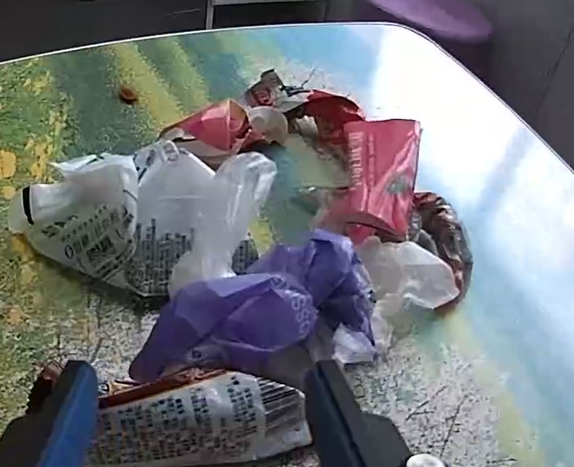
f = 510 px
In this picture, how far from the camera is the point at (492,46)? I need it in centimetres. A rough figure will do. 102 centimetres
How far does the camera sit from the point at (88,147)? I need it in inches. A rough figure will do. 11 inches
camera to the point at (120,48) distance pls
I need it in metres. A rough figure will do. 0.36 metres
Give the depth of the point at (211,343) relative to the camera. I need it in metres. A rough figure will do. 0.17 metres
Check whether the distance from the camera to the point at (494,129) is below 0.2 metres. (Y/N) N
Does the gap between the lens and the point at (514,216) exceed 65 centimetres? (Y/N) N
